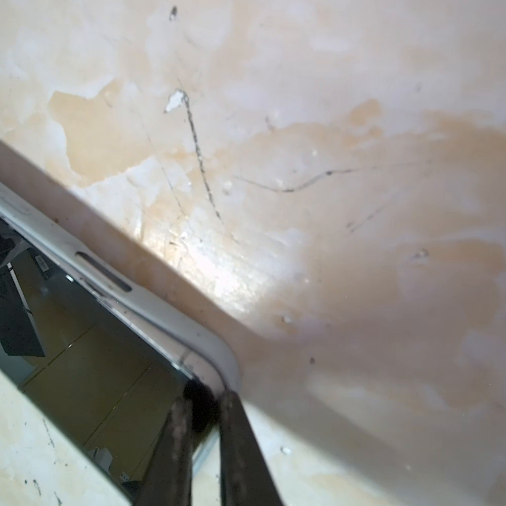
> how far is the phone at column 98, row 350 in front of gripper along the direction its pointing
2.6 cm.
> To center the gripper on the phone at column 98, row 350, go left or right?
Left.
